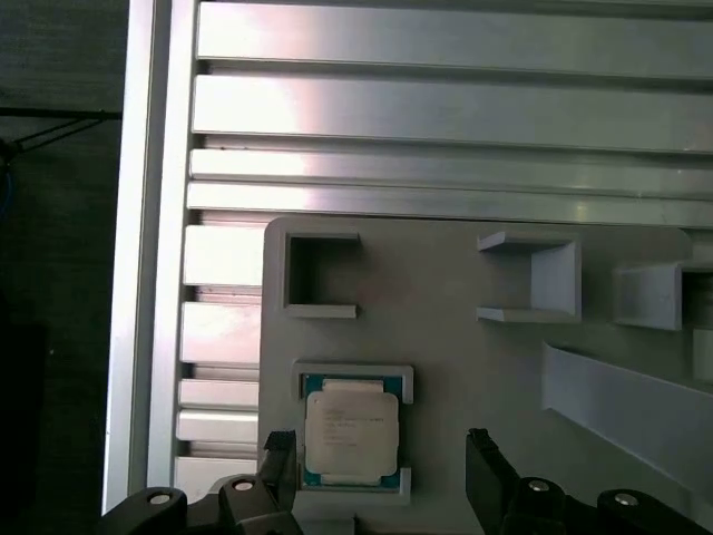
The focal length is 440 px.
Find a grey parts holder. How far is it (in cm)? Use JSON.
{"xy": [660, 295], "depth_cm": 19.0}
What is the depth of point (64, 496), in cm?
105.7
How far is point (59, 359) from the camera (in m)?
1.07
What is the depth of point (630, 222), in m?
0.23
